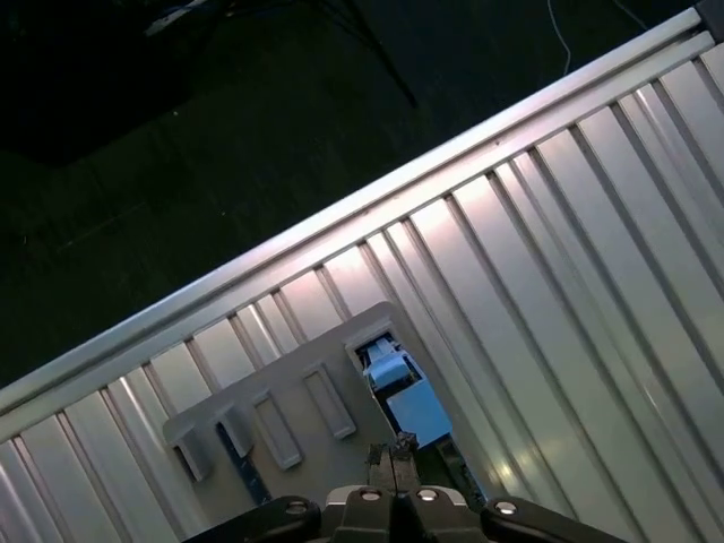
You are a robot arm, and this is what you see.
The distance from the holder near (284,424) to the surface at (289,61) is 111.6cm.
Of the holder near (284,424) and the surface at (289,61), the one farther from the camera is the surface at (289,61).
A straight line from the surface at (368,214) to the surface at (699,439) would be 32.2cm long.
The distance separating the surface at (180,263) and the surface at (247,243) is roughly 18.2cm.
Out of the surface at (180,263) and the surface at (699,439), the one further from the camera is the surface at (180,263).
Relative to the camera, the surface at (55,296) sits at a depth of 116.9cm.
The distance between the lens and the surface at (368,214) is 36.4cm.
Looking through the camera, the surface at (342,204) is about 36.2cm away.
